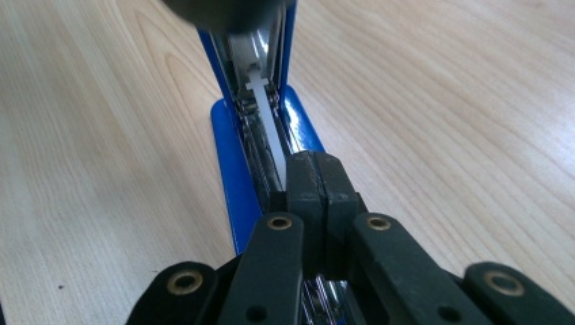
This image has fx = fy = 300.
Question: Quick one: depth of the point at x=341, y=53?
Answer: Somewhere near 18.4 centimetres.

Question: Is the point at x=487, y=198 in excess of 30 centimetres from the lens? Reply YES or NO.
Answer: NO

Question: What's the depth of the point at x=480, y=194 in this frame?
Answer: 14.4 centimetres or so.

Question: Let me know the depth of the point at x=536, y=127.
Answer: Roughly 15.7 centimetres.

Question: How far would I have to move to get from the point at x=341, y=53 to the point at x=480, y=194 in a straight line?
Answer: Estimated: 11.2 centimetres.

